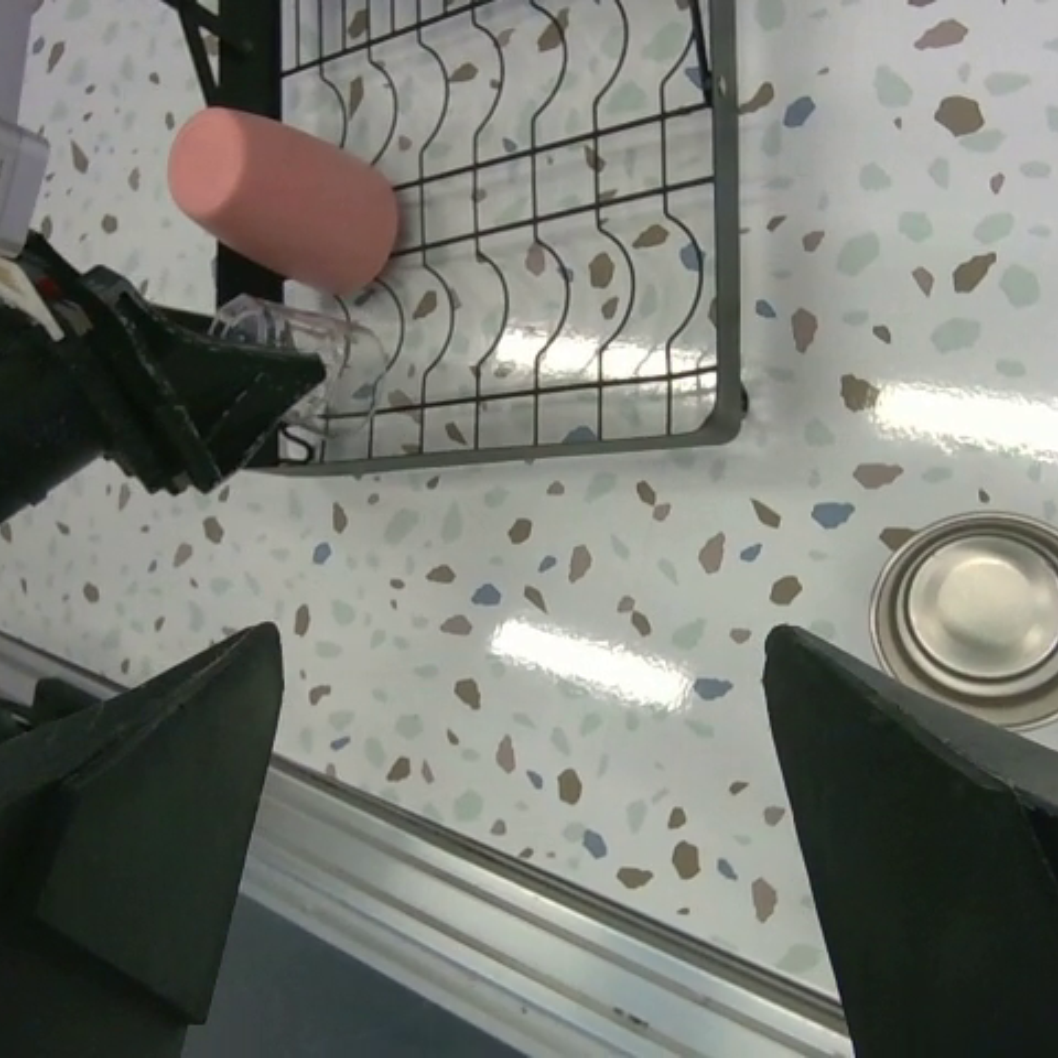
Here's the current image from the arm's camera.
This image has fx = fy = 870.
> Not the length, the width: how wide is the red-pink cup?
6.7 centimetres.
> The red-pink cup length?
12.2 centimetres.
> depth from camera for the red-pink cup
41.9 centimetres.
